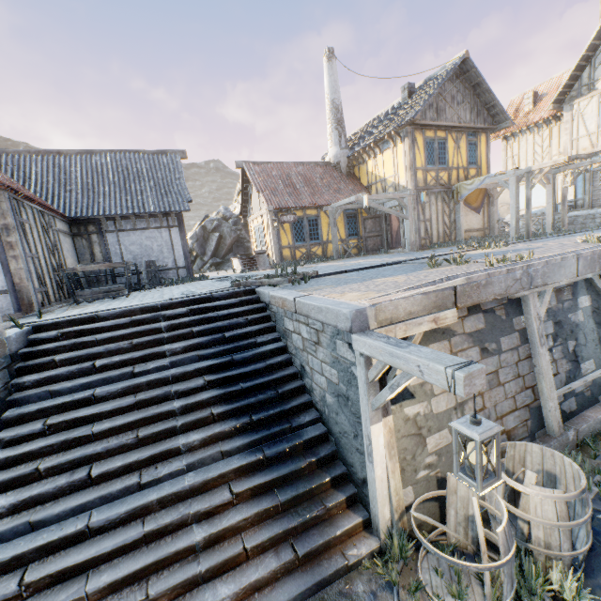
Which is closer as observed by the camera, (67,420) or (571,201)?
(67,420)

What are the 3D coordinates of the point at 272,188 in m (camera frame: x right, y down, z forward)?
(-1.44, -5.84, 15.63)

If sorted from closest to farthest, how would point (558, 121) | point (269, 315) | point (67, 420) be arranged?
point (67, 420) → point (269, 315) → point (558, 121)

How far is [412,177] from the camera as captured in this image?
48.3ft

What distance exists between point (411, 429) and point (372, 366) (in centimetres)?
134

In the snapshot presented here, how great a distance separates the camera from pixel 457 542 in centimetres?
391

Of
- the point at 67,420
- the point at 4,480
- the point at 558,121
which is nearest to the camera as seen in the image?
the point at 4,480

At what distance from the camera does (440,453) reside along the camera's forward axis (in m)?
4.34

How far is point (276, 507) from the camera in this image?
4.12 metres

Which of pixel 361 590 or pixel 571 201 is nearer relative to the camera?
pixel 361 590

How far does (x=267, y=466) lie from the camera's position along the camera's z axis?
454 centimetres

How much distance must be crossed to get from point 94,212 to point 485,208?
19.2 meters

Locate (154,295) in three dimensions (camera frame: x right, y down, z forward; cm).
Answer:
(-427, -15, 880)

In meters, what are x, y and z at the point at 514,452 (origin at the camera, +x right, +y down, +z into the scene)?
(2.96, 2.10, 4.16)

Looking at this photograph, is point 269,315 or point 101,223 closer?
point 269,315

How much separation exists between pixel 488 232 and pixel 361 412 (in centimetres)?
1769

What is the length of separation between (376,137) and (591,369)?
14110 millimetres

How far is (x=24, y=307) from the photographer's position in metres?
7.17

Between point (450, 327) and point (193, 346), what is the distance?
458cm

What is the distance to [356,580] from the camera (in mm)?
3689

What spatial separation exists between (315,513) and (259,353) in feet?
9.15

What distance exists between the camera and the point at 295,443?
472cm

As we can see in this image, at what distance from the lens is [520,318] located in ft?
17.1
